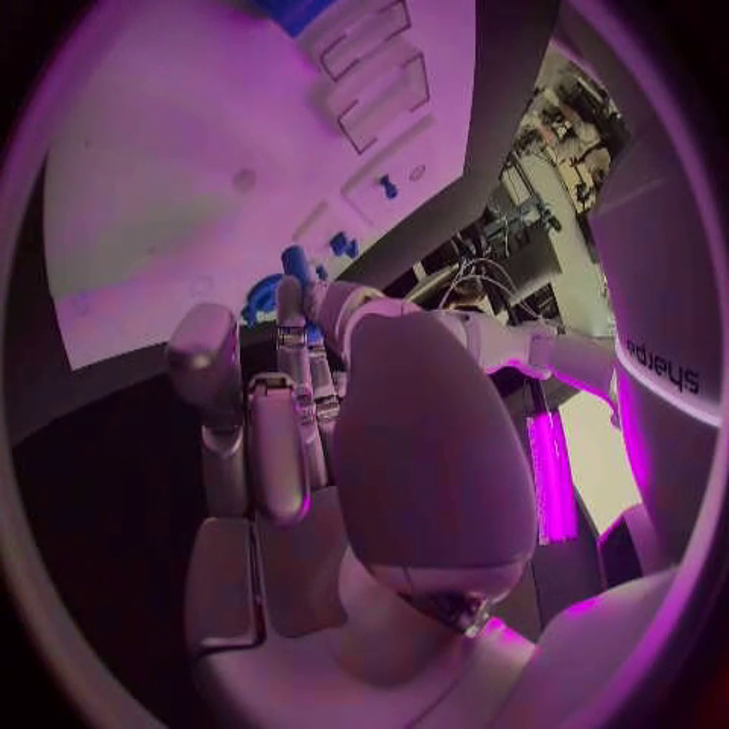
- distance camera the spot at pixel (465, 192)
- Roughly 323 millimetres
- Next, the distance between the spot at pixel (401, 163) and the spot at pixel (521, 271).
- Roughly 1529 millimetres
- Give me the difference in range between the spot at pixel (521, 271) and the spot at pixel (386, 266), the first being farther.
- Roughly 639 millimetres
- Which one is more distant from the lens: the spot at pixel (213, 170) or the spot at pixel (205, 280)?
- The spot at pixel (205, 280)
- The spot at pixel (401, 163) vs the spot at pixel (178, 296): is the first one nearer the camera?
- No
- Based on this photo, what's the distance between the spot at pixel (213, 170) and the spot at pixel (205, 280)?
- Roughly 97 millimetres
